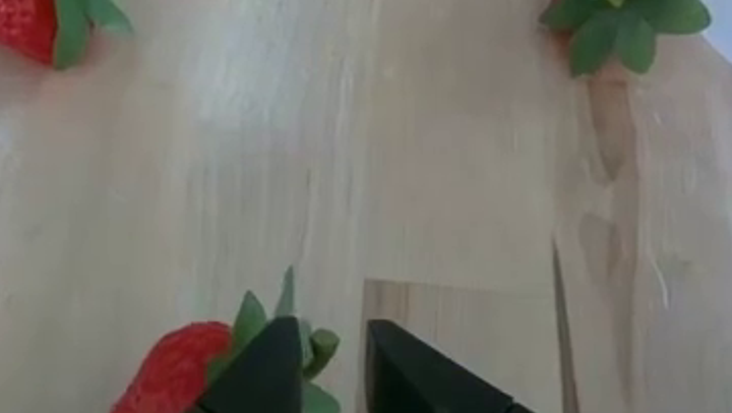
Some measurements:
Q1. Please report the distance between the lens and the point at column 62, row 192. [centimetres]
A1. About 14.9 cm.

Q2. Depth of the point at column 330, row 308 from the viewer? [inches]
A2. The depth is 5.7 in.

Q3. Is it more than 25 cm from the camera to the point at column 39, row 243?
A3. No.

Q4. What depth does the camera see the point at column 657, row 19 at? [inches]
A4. Close to 6.7 in.

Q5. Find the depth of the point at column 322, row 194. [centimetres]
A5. Close to 15.8 cm.

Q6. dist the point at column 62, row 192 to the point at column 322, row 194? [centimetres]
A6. That's roughly 6.1 cm.

